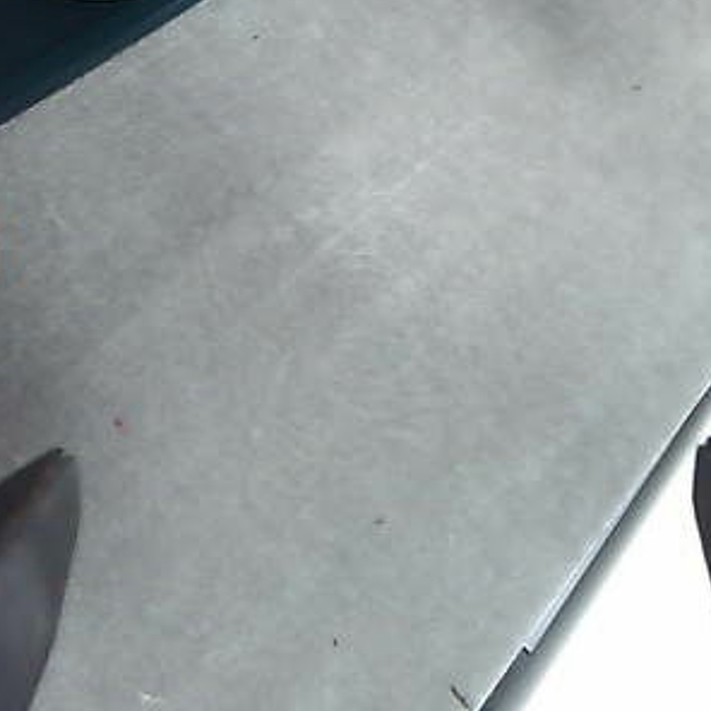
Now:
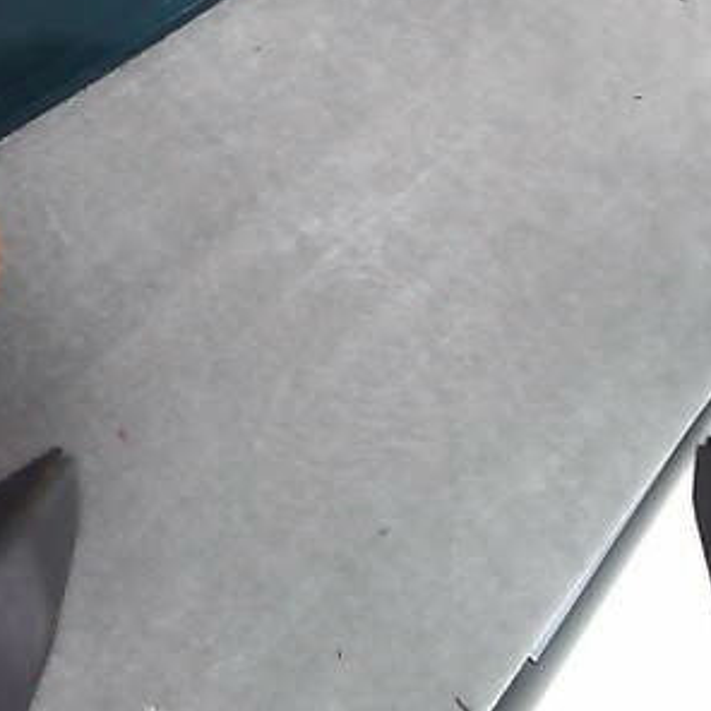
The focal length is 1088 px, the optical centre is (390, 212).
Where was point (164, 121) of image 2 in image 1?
[162, 109]
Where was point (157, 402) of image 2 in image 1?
[154, 390]
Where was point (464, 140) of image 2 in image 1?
[463, 130]
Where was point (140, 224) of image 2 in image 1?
[137, 212]
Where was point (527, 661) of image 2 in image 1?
[522, 651]
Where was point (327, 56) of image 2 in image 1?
[326, 45]
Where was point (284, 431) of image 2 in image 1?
[281, 420]
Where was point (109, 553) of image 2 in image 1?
[105, 541]
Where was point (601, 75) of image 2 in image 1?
[600, 66]
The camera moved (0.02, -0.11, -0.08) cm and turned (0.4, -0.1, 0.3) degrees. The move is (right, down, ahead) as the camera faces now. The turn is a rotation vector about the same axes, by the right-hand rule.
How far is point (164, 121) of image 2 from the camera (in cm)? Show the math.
Same point in image 1: (162, 109)
Lens distortion: small
With the camera's turn undone = (162, 109) rotated by (-0.4, 0.1, -0.3) degrees = (164, 118)
Shift in y = 118 - 121 = -3 px, too small to triangulate
Estimated depth ~ 40.0 cm
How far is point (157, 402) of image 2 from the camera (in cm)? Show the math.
Same point in image 1: (154, 390)
Lens distortion: small
With the camera's turn undone = (154, 390) rotated by (-0.4, 0.1, -0.3) degrees = (157, 399)
Shift in y = 399 - 402 = -3 px, too small to triangulate
Estimated depth ~ 35.6 cm
